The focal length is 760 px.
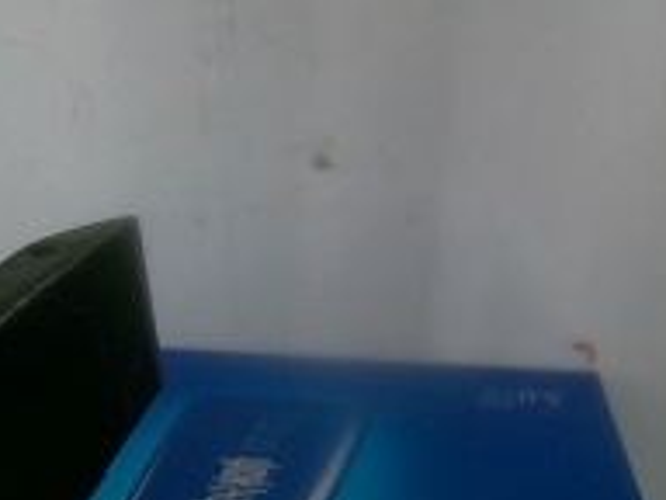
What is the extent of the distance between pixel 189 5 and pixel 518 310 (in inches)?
7.16

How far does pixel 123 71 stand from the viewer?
31.6 centimetres

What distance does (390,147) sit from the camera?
304 millimetres

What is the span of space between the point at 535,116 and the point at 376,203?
7.4cm

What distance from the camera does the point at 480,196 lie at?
0.303 meters

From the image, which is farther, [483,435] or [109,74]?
[109,74]

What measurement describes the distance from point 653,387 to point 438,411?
10.3cm

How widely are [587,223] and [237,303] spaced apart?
5.99 inches

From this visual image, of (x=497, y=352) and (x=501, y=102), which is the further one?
(x=497, y=352)

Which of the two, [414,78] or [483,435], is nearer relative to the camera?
[483,435]

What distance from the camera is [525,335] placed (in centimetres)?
31.5

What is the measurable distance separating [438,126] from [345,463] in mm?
134

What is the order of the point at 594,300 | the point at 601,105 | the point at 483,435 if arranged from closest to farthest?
the point at 483,435 → the point at 601,105 → the point at 594,300

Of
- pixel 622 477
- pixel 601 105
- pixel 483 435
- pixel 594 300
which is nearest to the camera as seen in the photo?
pixel 622 477

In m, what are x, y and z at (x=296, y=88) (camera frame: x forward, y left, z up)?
(0.305, 0.014, 0.065)

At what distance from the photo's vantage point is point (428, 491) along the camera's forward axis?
0.764 feet

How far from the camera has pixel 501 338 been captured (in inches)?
12.50

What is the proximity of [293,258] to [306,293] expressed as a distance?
1.6cm

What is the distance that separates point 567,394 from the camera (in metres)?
0.293

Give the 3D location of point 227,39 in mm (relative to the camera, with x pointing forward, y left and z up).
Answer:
(305, 41, 83)

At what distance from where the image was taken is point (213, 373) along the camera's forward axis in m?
0.318

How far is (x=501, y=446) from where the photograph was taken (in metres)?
0.257

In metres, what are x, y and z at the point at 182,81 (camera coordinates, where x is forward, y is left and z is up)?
(0.313, 0.059, 0.068)
